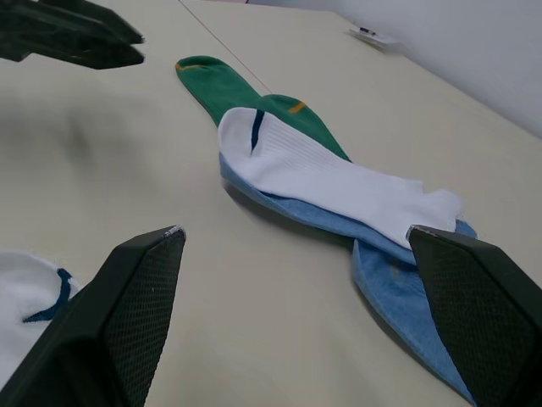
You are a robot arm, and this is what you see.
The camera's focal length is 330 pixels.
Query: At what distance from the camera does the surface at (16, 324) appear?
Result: About 16.4 centimetres
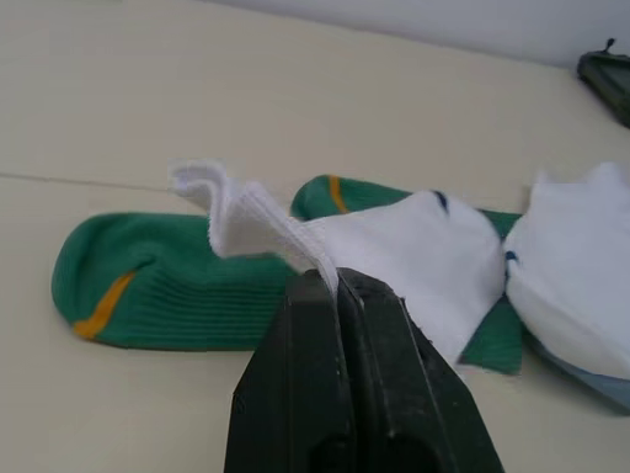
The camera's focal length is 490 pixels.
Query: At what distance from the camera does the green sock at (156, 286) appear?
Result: About 19.4 centimetres
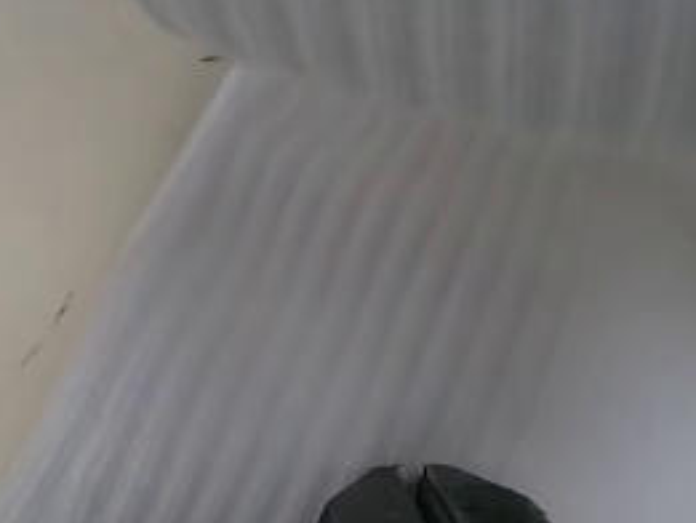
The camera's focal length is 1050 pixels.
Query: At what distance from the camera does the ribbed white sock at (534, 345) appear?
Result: About 9.9 centimetres
